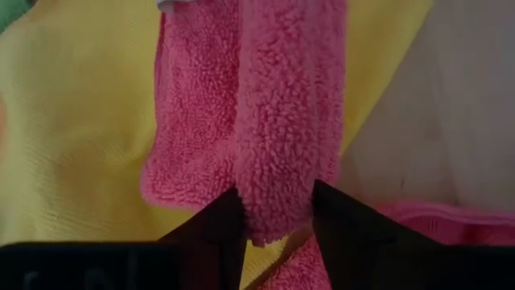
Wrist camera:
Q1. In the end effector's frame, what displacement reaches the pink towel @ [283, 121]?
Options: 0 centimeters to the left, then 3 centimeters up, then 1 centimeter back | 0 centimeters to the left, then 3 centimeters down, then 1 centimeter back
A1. 0 centimeters to the left, then 3 centimeters up, then 1 centimeter back

